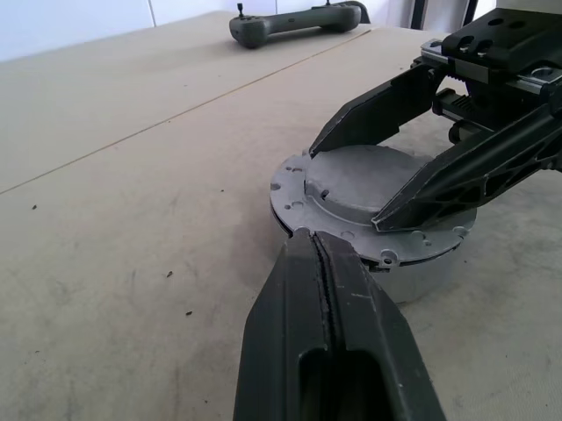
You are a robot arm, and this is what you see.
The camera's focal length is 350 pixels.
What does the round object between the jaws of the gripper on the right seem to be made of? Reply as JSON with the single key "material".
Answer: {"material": "metal"}
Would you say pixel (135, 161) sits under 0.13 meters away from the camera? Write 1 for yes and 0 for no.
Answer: 0
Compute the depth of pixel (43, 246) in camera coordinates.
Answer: Roughly 0.187 meters
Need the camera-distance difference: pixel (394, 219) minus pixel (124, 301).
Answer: Roughly -0.029 meters
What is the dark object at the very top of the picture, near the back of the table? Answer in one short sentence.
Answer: It looks like a dark handheld controller with small sticks on top.
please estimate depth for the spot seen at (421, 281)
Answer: Roughly 0.132 meters
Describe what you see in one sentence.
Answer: A black two-fingered gripper on the right reaches around a round grey flanged part on a pale, speckled tabletop, with your own dark gripper fingers in the foreground and a dark controller-like device at the back.
